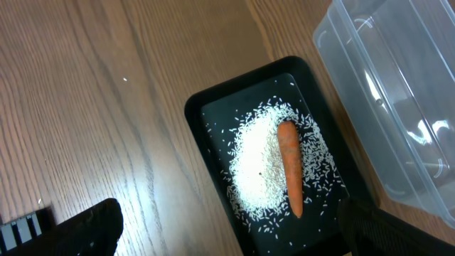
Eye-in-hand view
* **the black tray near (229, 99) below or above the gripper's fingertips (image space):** above
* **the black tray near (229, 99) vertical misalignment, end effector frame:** down: 1.7 inches
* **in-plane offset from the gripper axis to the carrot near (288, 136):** right: 3.3 inches and down: 3.2 inches
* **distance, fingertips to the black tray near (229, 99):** 10.6 inches
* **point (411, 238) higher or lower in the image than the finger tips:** lower
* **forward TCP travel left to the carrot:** 8.5 inches
